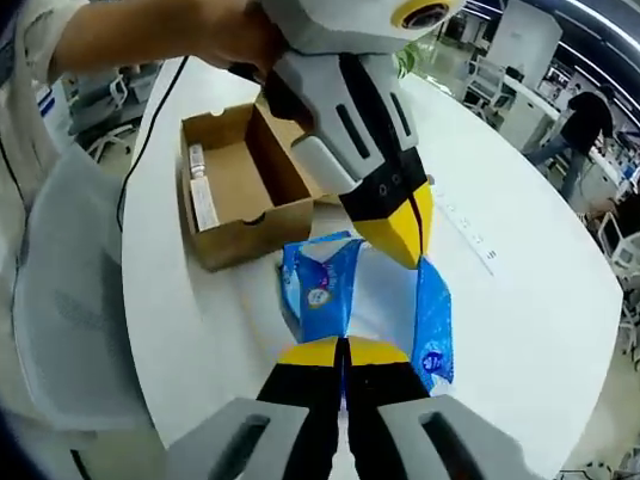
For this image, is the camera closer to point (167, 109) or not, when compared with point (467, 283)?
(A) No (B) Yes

A

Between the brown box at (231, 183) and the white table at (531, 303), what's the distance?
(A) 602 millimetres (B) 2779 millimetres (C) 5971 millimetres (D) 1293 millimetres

A

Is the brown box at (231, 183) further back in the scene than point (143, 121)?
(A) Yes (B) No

B

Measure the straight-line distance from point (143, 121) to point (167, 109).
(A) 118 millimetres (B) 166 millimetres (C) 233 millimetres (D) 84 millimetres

D

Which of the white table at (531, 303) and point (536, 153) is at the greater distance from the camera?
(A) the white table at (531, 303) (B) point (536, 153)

B

